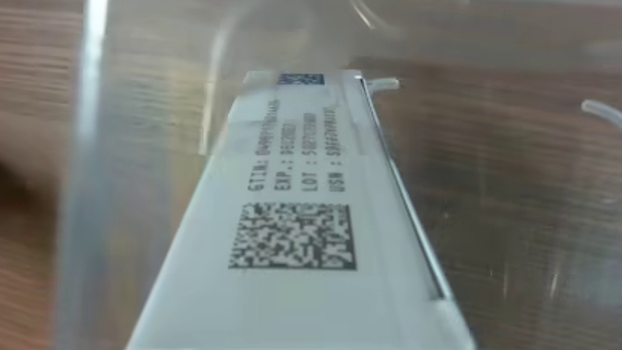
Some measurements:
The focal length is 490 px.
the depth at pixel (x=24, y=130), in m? 0.192
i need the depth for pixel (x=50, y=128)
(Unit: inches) 7.4
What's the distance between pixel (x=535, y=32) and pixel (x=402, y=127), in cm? 4.9
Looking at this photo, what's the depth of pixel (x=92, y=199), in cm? 18.6
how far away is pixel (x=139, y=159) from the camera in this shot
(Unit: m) 0.181
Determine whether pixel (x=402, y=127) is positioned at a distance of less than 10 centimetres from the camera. No
